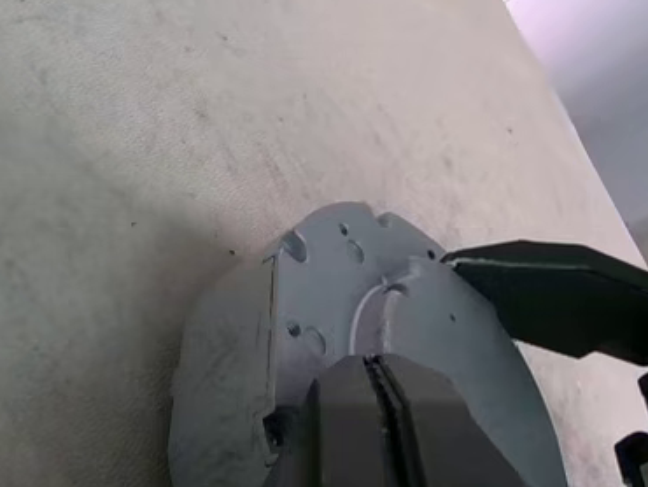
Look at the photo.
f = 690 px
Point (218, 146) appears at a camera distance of 170mm.
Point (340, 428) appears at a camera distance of 75mm.
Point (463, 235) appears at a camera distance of 270mm.
